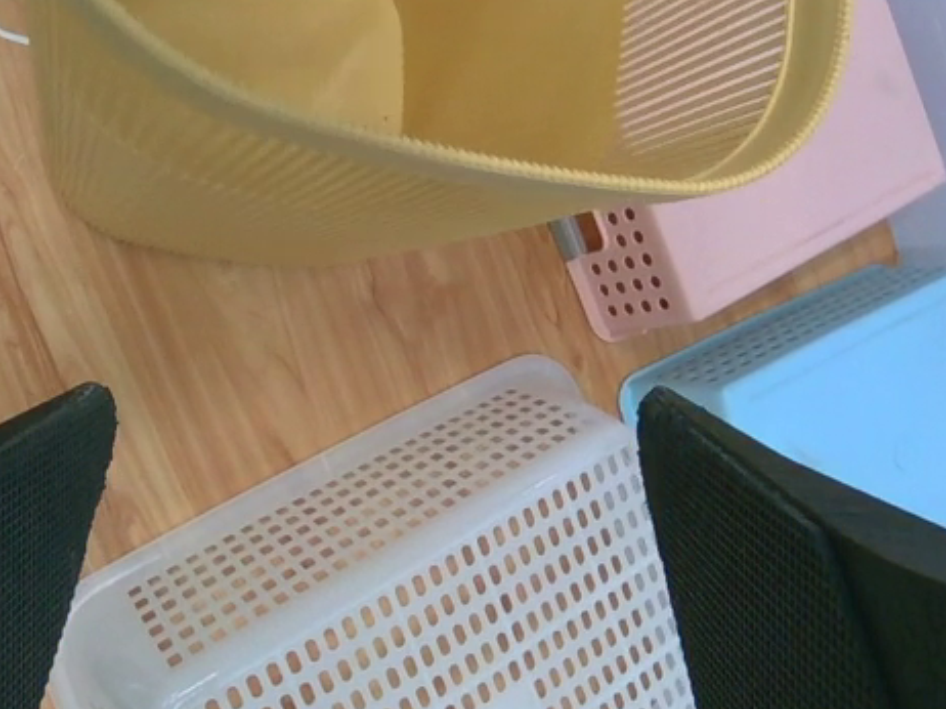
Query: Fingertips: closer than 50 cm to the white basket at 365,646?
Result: Yes
